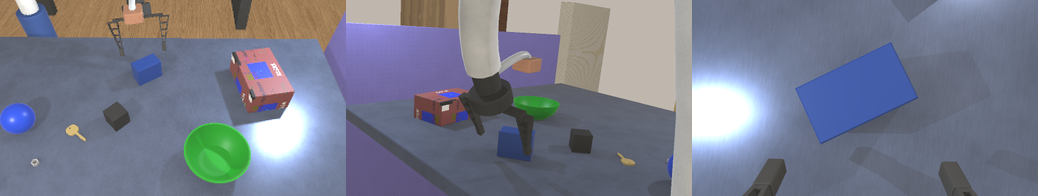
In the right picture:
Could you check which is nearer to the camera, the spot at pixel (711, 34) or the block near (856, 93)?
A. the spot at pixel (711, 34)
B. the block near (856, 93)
B.
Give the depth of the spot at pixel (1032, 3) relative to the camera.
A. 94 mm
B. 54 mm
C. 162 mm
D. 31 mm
C.
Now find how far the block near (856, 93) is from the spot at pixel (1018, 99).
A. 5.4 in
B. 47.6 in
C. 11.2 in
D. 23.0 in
A.
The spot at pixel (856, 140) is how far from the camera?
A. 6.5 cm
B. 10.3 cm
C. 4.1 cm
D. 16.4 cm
D.
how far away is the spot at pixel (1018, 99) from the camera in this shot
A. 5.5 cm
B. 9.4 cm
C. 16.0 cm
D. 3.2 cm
C.
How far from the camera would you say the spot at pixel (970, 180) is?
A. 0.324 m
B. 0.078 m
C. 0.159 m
C.
